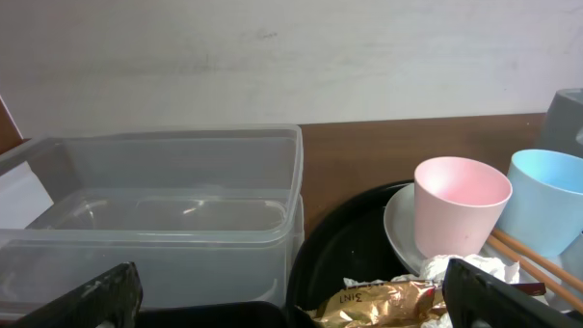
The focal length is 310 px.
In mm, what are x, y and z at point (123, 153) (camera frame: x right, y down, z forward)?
(-216, -13, 404)

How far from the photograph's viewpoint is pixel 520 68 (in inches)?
22.85

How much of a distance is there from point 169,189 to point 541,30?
2.225ft

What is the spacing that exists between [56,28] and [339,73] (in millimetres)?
520

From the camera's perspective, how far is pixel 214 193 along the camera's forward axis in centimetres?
42.6

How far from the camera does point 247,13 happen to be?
1.790ft

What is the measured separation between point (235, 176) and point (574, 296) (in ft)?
1.157

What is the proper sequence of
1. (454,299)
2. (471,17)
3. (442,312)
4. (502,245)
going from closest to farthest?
(454,299) < (442,312) < (502,245) < (471,17)

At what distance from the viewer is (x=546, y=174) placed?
308 mm

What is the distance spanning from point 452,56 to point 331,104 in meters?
0.238

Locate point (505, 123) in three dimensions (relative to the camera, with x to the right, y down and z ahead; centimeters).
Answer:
(41.0, -7.8, 59.1)

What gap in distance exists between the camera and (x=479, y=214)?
24.7 centimetres

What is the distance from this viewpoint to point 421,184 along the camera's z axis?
0.886 feet

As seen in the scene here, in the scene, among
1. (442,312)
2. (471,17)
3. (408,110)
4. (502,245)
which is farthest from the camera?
(408,110)

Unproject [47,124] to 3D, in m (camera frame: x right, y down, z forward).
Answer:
(-0.513, -0.082, 0.657)

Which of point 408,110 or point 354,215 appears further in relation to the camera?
point 408,110

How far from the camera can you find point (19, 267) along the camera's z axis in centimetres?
26.3

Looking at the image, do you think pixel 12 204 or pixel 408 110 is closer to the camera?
pixel 12 204

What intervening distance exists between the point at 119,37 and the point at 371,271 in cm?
57.8

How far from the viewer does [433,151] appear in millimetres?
509

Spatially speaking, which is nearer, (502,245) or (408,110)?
(502,245)

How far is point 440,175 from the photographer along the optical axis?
295 mm

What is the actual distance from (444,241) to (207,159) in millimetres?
283
